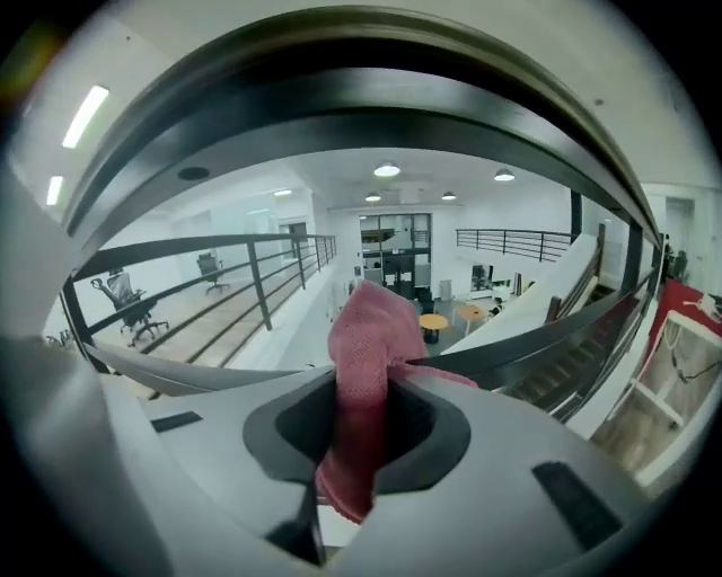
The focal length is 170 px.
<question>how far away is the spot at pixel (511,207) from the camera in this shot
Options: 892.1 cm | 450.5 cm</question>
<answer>450.5 cm</answer>
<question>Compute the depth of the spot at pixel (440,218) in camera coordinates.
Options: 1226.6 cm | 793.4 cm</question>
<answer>793.4 cm</answer>
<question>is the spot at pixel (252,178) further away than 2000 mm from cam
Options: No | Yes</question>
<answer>Yes</answer>
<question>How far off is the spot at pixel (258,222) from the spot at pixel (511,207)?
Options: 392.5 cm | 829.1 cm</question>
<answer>829.1 cm</answer>
